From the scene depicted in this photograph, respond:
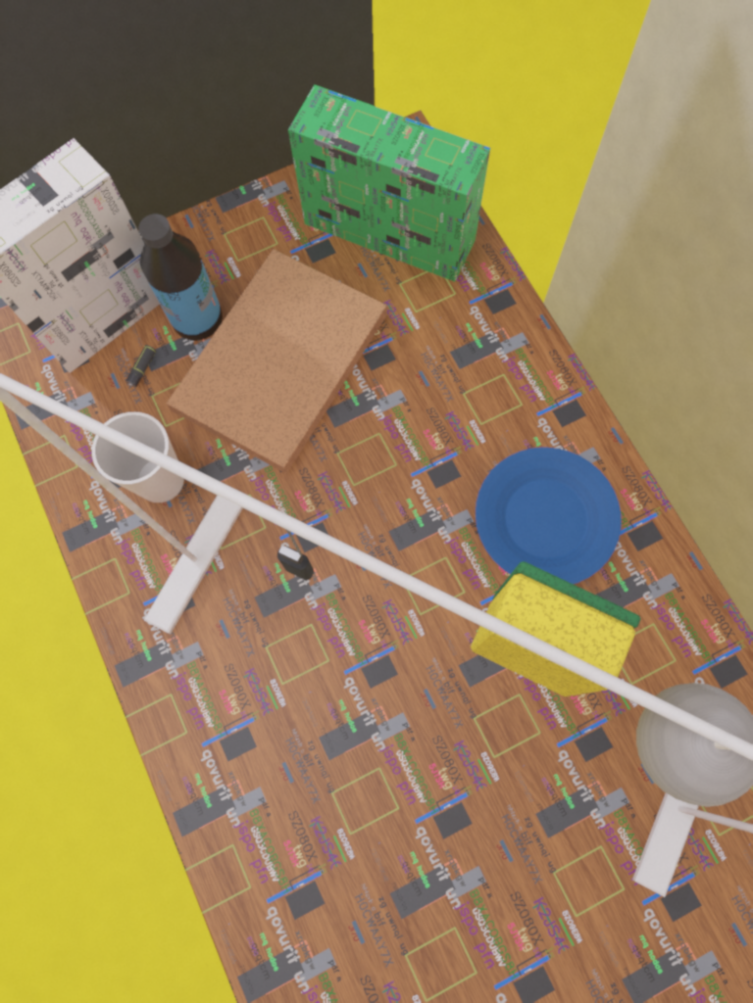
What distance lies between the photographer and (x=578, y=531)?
844mm

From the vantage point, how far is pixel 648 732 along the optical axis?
369 millimetres

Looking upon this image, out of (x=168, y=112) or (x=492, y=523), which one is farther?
(x=168, y=112)

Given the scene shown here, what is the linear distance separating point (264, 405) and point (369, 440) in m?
0.124

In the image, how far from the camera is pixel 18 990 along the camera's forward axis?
1.552m

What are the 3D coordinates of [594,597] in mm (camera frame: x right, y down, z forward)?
(100, 44, 358)

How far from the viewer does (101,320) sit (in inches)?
34.78

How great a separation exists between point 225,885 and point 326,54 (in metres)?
1.037

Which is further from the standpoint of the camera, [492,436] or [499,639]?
[492,436]

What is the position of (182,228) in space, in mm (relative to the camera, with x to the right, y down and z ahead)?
(-240, -338, 966)

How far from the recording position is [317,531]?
35.7 cm

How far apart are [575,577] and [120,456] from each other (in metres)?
0.496

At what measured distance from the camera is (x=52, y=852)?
5.321 ft

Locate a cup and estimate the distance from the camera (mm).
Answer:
[134, 465], 858 mm

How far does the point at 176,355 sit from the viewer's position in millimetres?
917

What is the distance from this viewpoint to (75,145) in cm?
74.5

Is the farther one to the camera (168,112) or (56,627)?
(56,627)

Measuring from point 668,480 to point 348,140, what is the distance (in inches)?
42.44

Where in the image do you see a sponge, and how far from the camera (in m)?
(559, 627), 0.354 m
